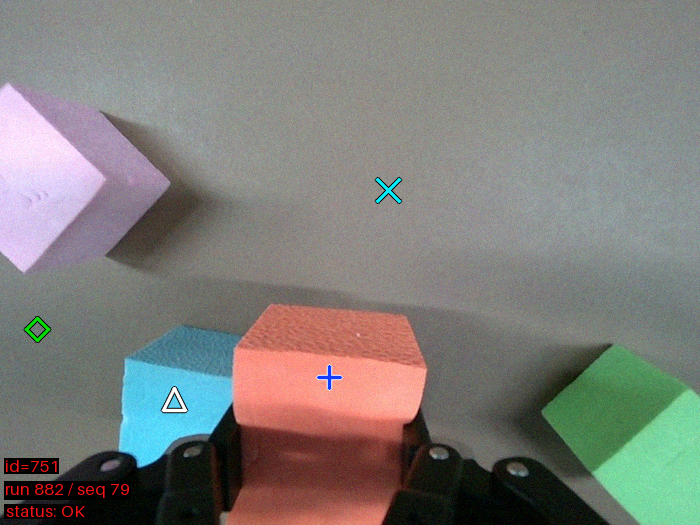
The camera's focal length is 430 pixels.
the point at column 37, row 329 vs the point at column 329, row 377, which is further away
I'd go with the point at column 37, row 329.
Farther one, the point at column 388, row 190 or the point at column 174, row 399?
The point at column 388, row 190 is further.
